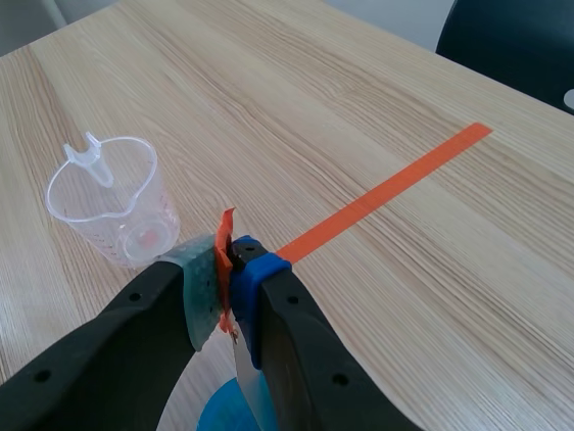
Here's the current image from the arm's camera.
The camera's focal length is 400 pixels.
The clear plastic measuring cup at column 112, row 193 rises 92mm from the table.
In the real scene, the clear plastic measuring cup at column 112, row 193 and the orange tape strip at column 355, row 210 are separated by 231mm, point to point.
